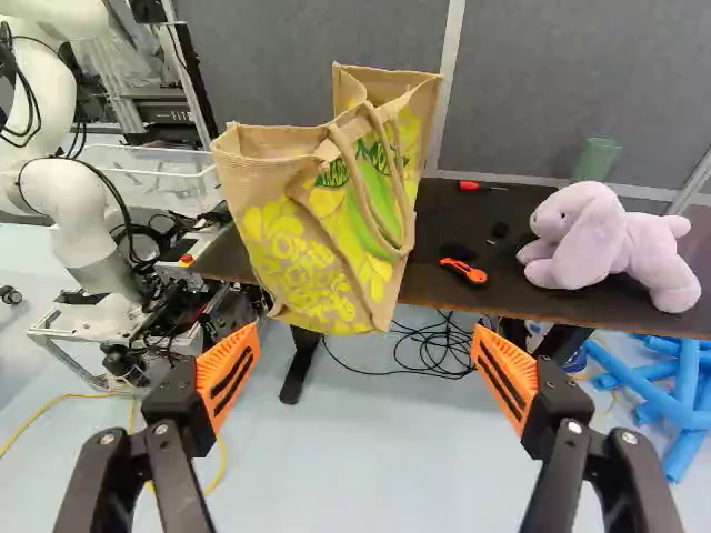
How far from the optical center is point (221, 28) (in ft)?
3.040

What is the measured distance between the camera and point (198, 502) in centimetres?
8.1

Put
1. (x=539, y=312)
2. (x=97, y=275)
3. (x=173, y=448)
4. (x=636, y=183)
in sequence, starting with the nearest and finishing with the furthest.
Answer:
1. (x=173, y=448)
2. (x=539, y=312)
3. (x=97, y=275)
4. (x=636, y=183)

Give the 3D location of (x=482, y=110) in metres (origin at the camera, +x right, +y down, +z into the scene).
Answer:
(0.429, -0.599, 0.944)

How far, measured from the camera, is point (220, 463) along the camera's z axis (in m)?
0.850

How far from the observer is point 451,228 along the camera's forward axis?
0.707 meters

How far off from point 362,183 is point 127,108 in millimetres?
4055

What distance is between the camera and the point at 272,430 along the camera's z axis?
0.928m

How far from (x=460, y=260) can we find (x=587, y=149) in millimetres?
785

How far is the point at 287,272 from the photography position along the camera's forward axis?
0.328m

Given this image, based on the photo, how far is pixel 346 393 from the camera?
1.032 m

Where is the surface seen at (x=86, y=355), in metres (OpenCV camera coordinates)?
(-1.242, 0.358, 1.146)

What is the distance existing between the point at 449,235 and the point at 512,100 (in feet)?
2.077

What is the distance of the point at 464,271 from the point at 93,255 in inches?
34.80

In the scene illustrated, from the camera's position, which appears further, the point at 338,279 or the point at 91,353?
the point at 91,353

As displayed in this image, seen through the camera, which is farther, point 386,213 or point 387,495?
point 387,495

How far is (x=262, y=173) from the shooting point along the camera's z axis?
251 mm

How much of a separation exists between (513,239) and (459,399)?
661mm

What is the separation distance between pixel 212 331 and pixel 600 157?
4.705ft

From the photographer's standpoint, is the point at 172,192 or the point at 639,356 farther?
the point at 639,356

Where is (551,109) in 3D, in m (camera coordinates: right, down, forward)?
(0.646, -0.574, 0.890)

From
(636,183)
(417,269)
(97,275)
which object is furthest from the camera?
(636,183)

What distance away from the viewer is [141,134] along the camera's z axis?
123.99 inches
